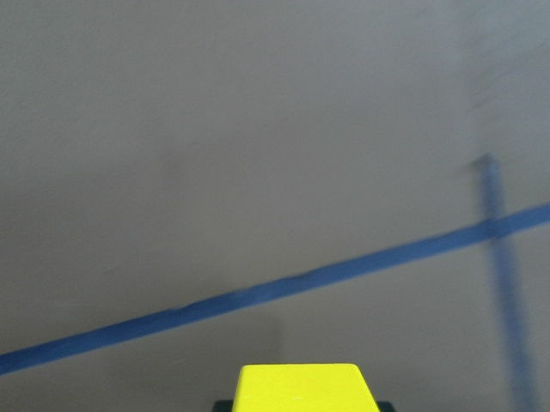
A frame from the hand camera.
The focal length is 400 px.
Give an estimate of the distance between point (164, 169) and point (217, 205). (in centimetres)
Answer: ~3.2 cm
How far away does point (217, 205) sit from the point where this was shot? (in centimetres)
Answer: ~20.2 cm
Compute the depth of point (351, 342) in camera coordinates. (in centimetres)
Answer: ~20.5 cm
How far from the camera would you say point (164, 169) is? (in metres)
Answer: ~0.200 m
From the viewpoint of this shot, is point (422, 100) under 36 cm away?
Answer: Yes
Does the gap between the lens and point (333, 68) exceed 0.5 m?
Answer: No
